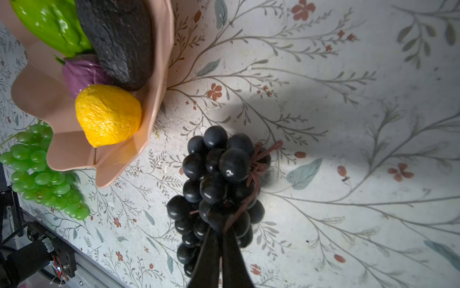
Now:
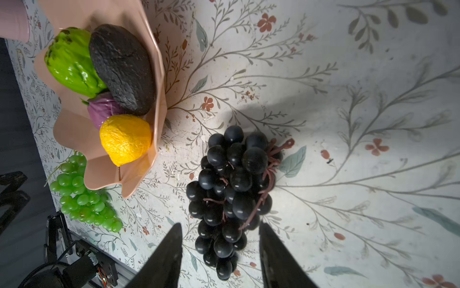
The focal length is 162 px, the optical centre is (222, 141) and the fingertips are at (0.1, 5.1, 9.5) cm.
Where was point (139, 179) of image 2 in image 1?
[121, 167]
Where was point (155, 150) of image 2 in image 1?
[147, 135]
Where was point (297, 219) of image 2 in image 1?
[296, 234]
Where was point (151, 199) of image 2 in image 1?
[128, 189]
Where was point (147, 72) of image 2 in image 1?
[147, 39]
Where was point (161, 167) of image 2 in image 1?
[146, 155]
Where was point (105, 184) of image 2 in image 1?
[74, 165]
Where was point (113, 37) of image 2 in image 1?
out of view
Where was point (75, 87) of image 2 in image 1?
[49, 39]
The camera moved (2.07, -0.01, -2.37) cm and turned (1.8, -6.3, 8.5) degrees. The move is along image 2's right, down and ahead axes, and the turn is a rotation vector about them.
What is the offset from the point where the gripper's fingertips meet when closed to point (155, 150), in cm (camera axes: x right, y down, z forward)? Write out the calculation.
Same point in image 1: (147, 135)
Lens distortion: small
Corrected for the turn = (147, 135) rotated by (-1.8, 6.3, -8.5) degrees = (168, 150)
Parallax in x = 168 − 155 = 13 px
Pixels from centre = 168 − 222 = -54 px
Depth = (focal length × move right − pixels from centre × move ahead) ÷ parallax = (162 × 2.07 − (-54) × (-2.37)) ÷ 13 = (335.34 − 127.98) ÷ 13 = 207.36 ÷ 13 = 16.0 cm
Right of the camera = (x − centre x) × depth ÷ focal length = (155 − 222) × 16.0 ÷ 162 = -6.6 cm
Down from the camera = (y − centre y) × depth ÷ focal length = (150 − 141) × 16.0 ÷ 162 = 0.9 cm
From the fingertips = (right, down, depth) − fingertips = (-6.6, 0.9, 16.0) − (0.1, 5.1, 9.5) = (-6.7, -4.2, 6.5) cm
Between the fingers? no
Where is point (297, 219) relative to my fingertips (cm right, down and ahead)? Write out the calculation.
Same point in image 1: (296, 234)
Lens distortion: small
Corrected for the turn = (296, 234) rotated by (-1.8, 6.3, -8.5) degrees = (335, 233)
Parallax in x = 335 − 297 = 38 px
Pixels from centre = 335 − 222 = 113 px
Depth = (focal length × move right − pixels from centre × move ahead) ÷ parallax = (162 × 2.07 − 113 × (-2.37)) ÷ 38 = (335.34 − (-267.81)) ÷ 38 = 603.15 ÷ 38 = 15.9 cm
Right of the camera ≈ 7.4 cm
Down from the camera ≈ 7.2 cm
From the fingertips = (right, down, depth) − fingertips = (7.4, 7.2, 15.9) − (0.1, 5.1, 9.5) = (7.3, 2.1, 6.4) cm
Between the fingers? no
